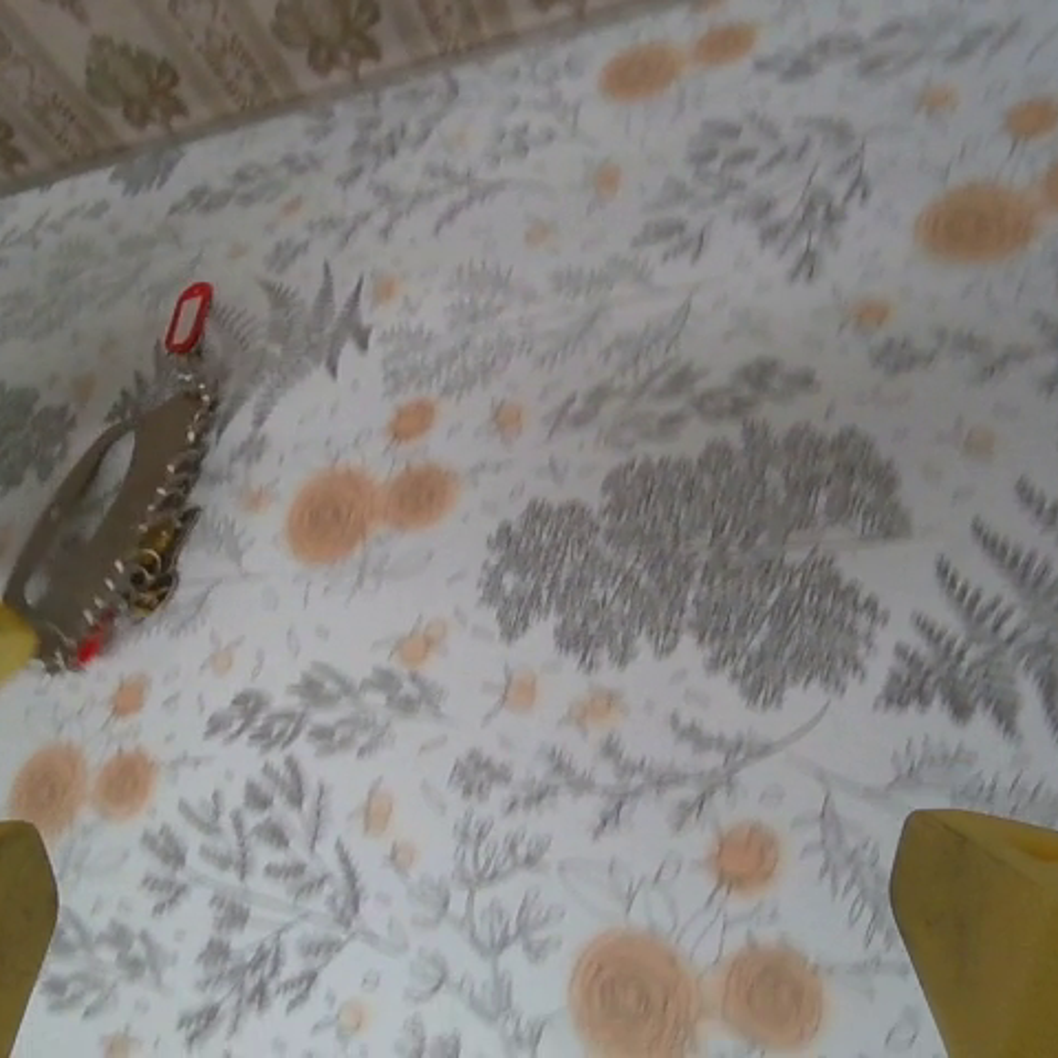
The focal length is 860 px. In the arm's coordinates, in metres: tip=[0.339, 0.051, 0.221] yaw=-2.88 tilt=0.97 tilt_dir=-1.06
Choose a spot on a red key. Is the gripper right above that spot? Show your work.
Red key: pixel (188, 316)
Where the gripper would land: (701, 930)
Gap right in the picture: about -0.228 m
Gap up in the picture: about 0.313 m
Picture right, in the arm's axes = (cos(yaw), sin(yaw)) = (cos(-2.88), sin(-2.88)) = (-0.966, -0.259)
Picture up, in the arm's axes = (-sin(yaw), cos(yaw)) = (0.259, -0.966)
Move = gap right * picture right + gap up * picture up = -0.228 * (-0.966, -0.259) + 0.313 * (0.259, -0.966) = (0.301, -0.243) m
New position = tip + move = (0.339, 0.051) + (0.301, -0.243) = (0.640, -0.192) m
Distance to move = sqrt(0.301^2 + (-0.243)^2) = 0.387 m
Lined up (within 0.02 m)? 0.387 >= 0.02, so no
